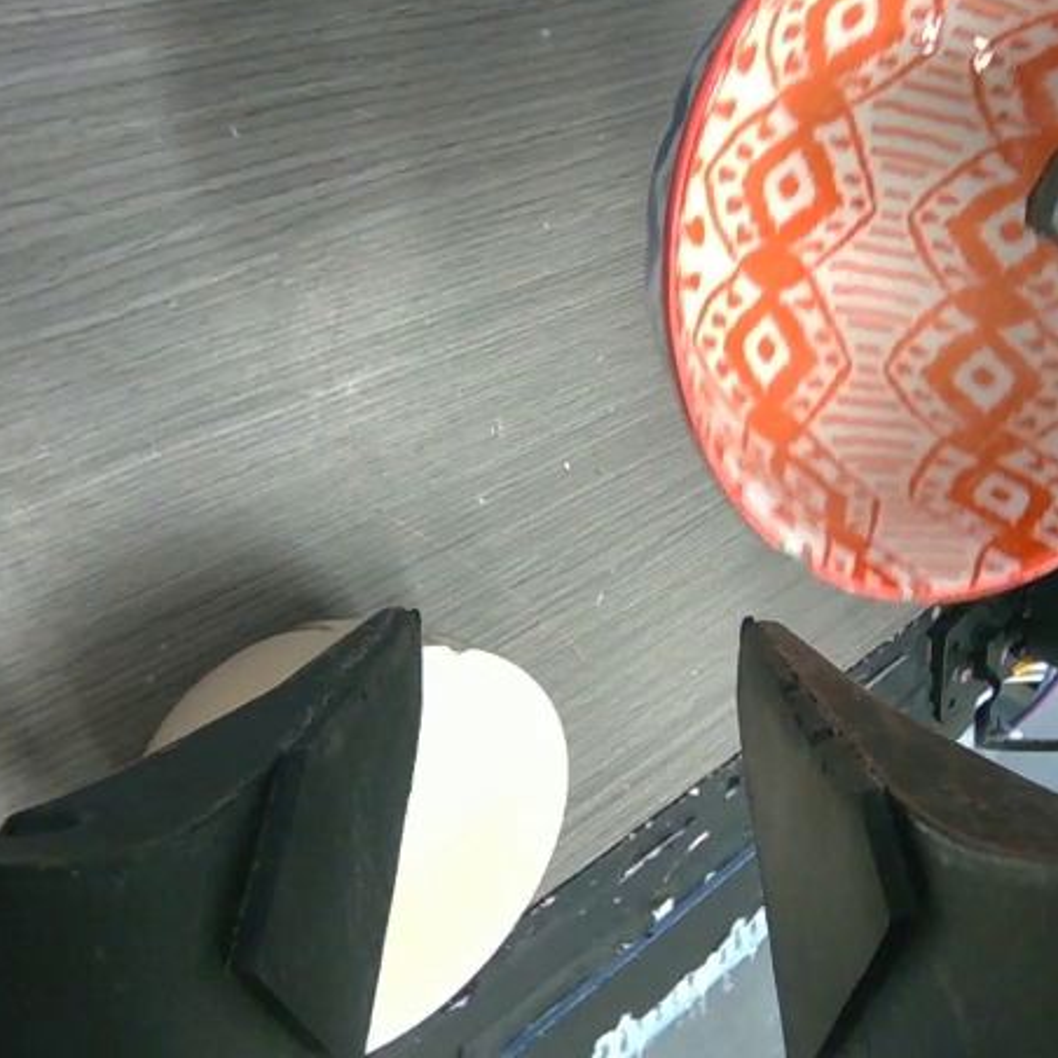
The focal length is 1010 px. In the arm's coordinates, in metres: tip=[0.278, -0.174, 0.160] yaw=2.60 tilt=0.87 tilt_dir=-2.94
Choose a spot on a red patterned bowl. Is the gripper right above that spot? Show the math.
Red patterned bowl: pixel (946, 403)
Going straight down, the gripper lands at: (203, 436)
Offset right in the image ≈ 0.084 m
Offset up in the image ≈ 0.021 m
Image right, in the arm's axes = (cos(yaw), sin(yaw)) = (cos(2.60), sin(2.60)) = (-0.857, 0.516)
Image up, in the arm's axes = (-sin(yaw), cos(yaw)) = (-0.516, -0.857)
Move = offset right × image right + offset up × image up = 0.084 × (-0.857, 0.516) + 0.021 × (-0.516, -0.857) = (-0.083, 0.025) m
Goal = tip + move = (0.278, -0.174) + (-0.083, 0.025) = (0.195, -0.149) m
Distance to move = √((-0.083)² + 0.025²) = 0.087 m
Lined up (within 0.02 m)? 0.087 ≥ 0.02, so no
